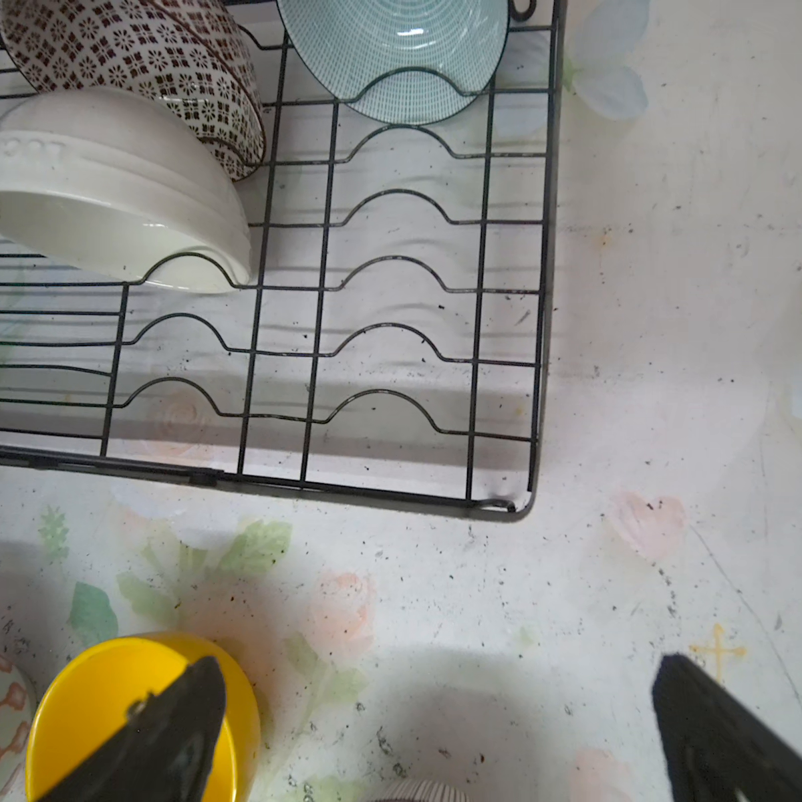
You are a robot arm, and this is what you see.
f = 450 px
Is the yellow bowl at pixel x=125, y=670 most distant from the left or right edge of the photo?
right

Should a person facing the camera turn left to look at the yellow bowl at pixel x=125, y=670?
no

